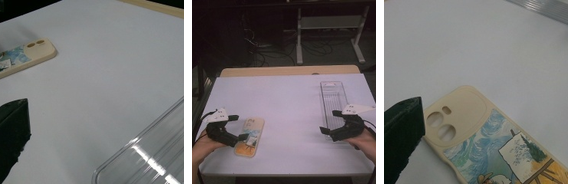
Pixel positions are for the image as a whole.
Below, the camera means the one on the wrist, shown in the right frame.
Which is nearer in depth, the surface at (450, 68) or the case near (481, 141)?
The closer one is the case near (481, 141).
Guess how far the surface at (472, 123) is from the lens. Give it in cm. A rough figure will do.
19 centimeters or so.
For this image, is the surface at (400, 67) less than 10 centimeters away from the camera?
Nope
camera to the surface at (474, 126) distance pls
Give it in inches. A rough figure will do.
Around 7 inches.
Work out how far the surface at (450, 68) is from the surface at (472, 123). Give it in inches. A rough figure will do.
About 4 inches apart.
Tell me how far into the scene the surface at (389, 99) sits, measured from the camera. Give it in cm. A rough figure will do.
The camera is 22 centimeters from the surface at (389, 99).
